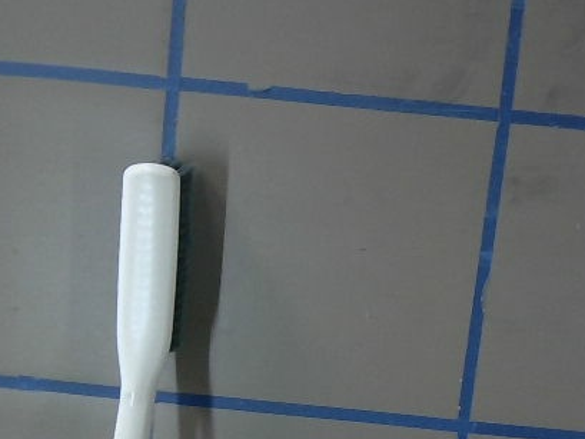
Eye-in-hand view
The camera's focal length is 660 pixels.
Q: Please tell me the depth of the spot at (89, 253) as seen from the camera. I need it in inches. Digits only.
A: 20.4
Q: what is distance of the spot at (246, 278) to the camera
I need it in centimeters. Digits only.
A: 50.6
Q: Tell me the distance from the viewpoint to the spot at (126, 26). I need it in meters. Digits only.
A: 0.495
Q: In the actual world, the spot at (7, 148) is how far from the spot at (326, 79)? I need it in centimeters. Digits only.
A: 24.2
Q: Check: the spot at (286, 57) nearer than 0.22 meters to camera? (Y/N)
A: N
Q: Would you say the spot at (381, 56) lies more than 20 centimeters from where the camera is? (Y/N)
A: Y
